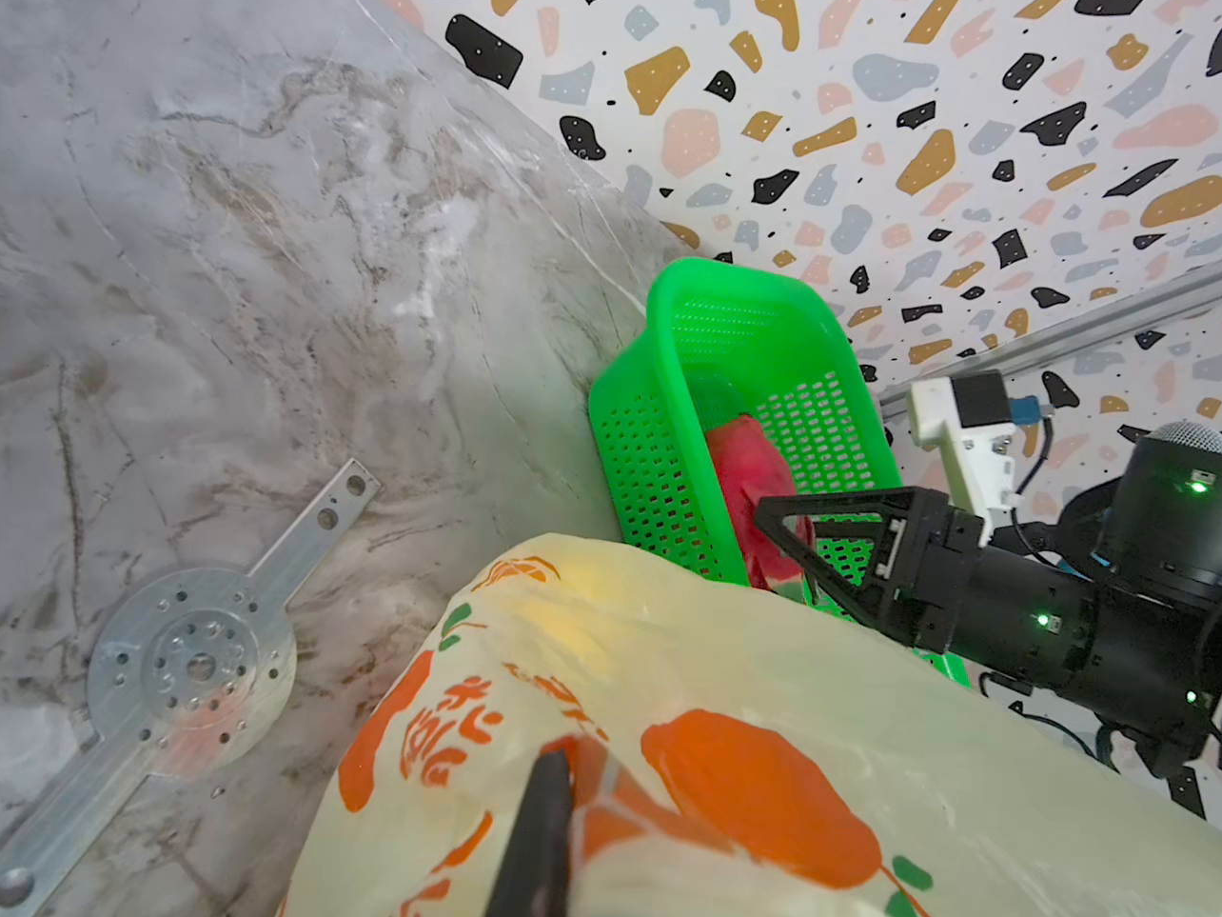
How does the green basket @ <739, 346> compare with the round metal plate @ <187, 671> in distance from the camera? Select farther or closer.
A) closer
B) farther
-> B)
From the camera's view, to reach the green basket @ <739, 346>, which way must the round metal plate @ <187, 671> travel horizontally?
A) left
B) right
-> B)
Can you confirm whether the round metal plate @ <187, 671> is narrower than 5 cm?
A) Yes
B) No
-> B)
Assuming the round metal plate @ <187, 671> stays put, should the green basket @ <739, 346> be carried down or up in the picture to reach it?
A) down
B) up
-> A)
